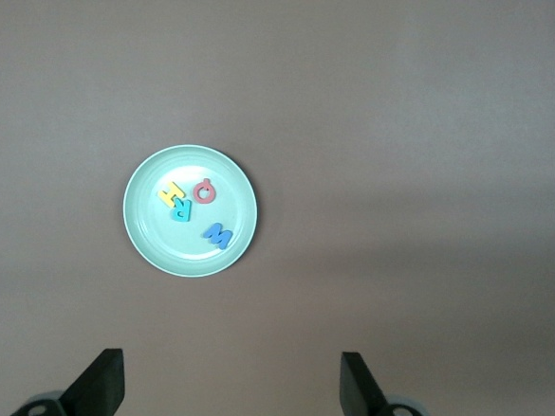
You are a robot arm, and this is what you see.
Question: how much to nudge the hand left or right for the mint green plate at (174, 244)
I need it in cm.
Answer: 11.9 centimeters left

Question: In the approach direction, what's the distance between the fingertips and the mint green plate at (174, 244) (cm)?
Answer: about 41.5 centimeters

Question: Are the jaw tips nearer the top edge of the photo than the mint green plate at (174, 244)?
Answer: no

